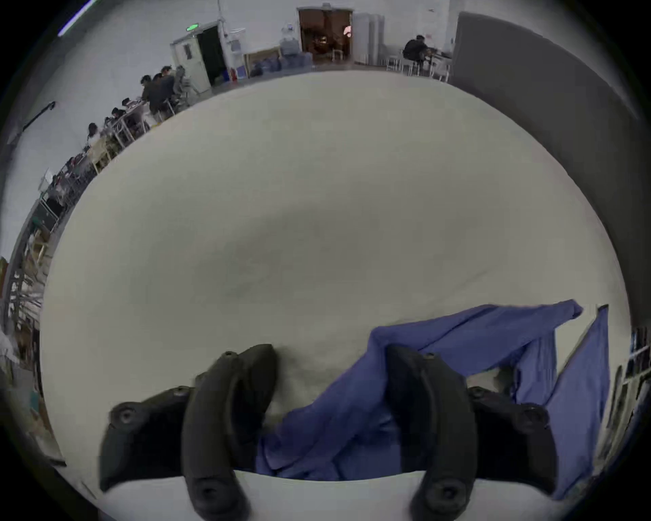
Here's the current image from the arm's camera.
1. Estimate the camera's range to the surface at 403,174. No need to be exact. Answer in a sentence.
The camera is 15 cm from the surface at 403,174.
2. Estimate the camera's range to the surface at 337,220. No need to be exact. Answer in a sentence.
The camera is 14 cm from the surface at 337,220.
3. Estimate the camera's range to the surface at 386,257. No need to be exact. Answer in a sentence.
The camera is 12 cm from the surface at 386,257.
4. Estimate the camera's range to the surface at 436,145. No need to be exact. Answer in a sentence.
The camera is 18 cm from the surface at 436,145.
5. Estimate the camera's range to the surface at 461,239. No need to be exact. Answer in a sentence.
The camera is 12 cm from the surface at 461,239.
6. Estimate the camera's range to the surface at 414,238. No need to be exact. Answer in a sentence.
The camera is 12 cm from the surface at 414,238.
7. Determine whether the surface at 445,173 is positioned at a distance of less than 35 cm from the camera.
yes
8. Estimate, in the real 3D scene, the distance from the surface at 436,145 to the surface at 403,174. No need to be exact. Answer in a sentence.
I get 9 cm.
